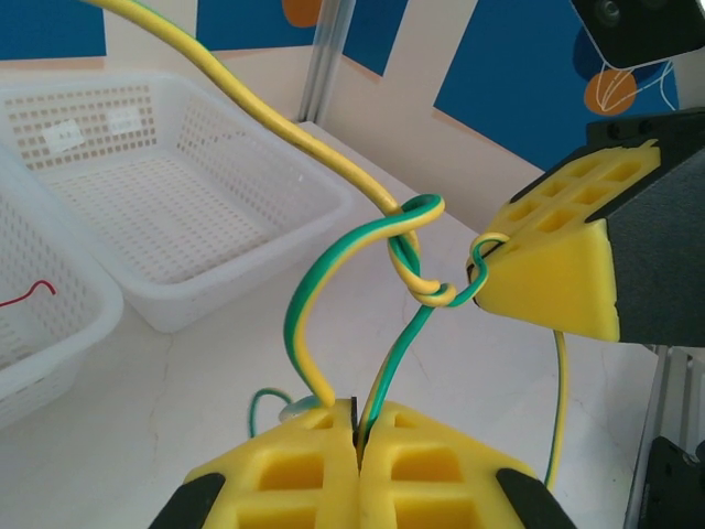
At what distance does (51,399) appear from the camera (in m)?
0.331

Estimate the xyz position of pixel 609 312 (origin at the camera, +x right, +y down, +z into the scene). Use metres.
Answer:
(0.070, 0.013, 0.117)

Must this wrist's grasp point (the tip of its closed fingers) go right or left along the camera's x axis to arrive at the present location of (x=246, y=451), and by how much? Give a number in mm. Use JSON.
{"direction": "left", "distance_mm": 19}

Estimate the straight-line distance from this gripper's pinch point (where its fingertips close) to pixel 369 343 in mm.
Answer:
386

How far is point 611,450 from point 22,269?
59.6 cm

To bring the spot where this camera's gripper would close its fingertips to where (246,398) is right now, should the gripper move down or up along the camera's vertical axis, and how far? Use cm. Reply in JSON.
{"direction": "down", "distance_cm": 8.6}

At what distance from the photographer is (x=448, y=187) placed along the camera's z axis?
2.505ft

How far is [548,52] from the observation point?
1.951 feet

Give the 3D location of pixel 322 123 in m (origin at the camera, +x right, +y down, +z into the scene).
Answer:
(-0.063, -0.283, 0.875)

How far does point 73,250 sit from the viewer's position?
32.0 centimetres

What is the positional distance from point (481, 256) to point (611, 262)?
0.117 feet

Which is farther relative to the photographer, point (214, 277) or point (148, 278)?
point (148, 278)

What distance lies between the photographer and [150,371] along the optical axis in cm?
37.9

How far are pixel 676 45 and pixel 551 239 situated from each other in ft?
0.235

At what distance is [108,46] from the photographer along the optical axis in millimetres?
515

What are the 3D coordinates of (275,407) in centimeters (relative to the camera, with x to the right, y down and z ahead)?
(-7.0, 12.9, 39.1)

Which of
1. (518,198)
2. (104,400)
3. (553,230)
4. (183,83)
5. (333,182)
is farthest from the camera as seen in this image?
(183,83)

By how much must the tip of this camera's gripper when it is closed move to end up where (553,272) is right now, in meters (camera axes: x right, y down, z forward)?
(0.053, -0.032, 0.024)

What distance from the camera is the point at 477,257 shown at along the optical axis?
0.133 meters

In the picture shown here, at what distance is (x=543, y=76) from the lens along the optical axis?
2.000 ft

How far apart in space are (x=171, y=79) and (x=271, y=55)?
216mm

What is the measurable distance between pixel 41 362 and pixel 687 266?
1.031ft

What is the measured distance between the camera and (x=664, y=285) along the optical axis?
117 mm

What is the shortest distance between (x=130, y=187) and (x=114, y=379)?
270 millimetres

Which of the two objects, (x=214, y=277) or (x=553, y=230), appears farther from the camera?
(x=214, y=277)

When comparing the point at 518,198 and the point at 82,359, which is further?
the point at 82,359

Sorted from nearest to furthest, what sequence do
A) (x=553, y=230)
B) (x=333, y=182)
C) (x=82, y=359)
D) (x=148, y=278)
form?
(x=553, y=230) → (x=82, y=359) → (x=148, y=278) → (x=333, y=182)
